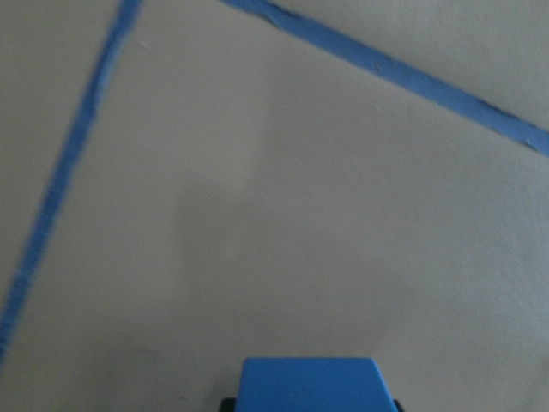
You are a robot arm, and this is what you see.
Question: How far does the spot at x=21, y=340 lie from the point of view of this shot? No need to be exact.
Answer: 176 millimeters.

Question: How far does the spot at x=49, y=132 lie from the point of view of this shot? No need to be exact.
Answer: 166 millimeters.

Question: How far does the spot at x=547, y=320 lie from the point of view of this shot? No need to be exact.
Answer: 165 millimeters.

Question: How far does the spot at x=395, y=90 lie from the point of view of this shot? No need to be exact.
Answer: 159 millimeters.

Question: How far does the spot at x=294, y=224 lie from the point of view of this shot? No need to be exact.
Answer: 166 millimeters.

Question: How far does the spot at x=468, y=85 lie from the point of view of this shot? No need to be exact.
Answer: 159 millimeters.

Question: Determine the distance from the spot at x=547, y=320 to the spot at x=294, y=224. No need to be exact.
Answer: 113 millimeters.

